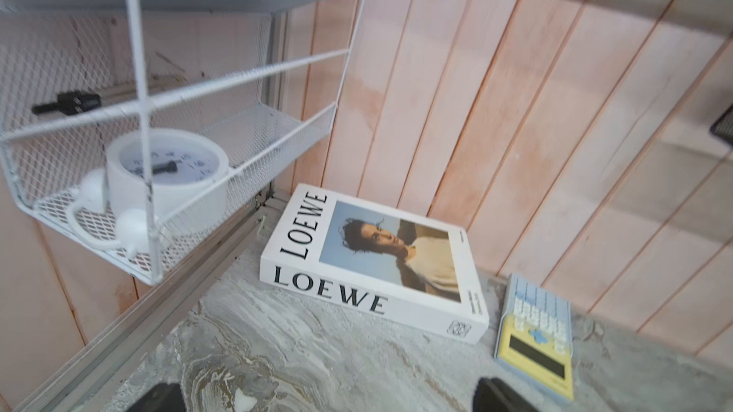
From the lens, the book is about 367 mm away.
The lateral move that lines the hand up with the book is 52 mm right.
